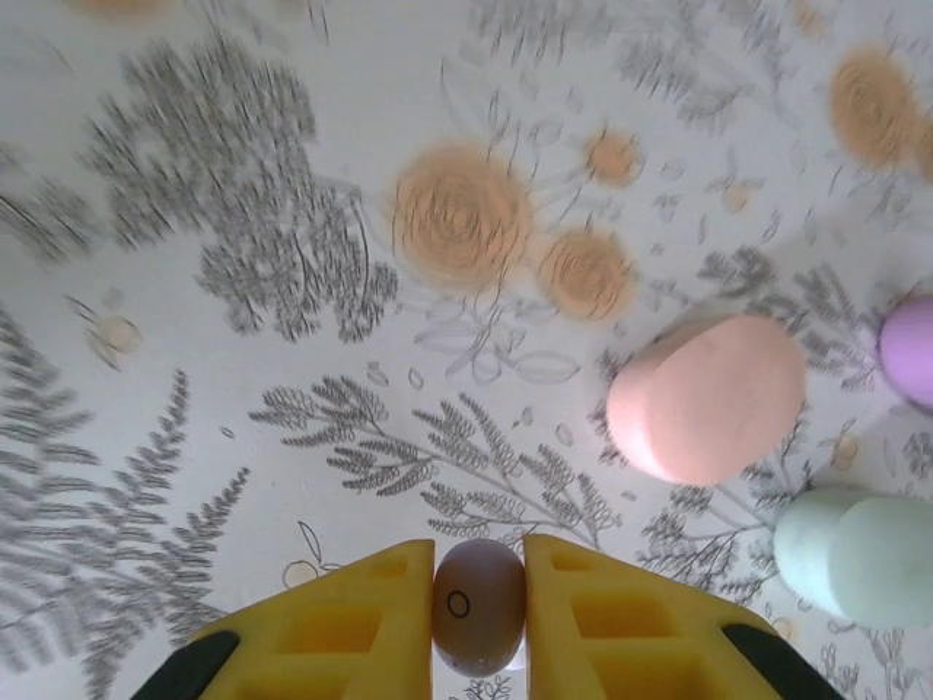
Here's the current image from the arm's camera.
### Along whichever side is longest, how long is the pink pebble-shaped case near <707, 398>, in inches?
Along its longest axis, the pink pebble-shaped case near <707, 398> measures 2.4 in.

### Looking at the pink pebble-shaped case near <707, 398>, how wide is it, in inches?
The pink pebble-shaped case near <707, 398> is roughly 1.6 in across.

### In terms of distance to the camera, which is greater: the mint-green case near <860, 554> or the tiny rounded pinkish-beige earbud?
Of the mint-green case near <860, 554> and the tiny rounded pinkish-beige earbud, the more remote from the camera is the mint-green case.

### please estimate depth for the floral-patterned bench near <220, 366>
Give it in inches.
The camera sees the floral-patterned bench at a depth of 5.5 in.

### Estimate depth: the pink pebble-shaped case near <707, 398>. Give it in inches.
From where the picture was taken, the pink pebble-shaped case near <707, 398> is about 6.1 in away.

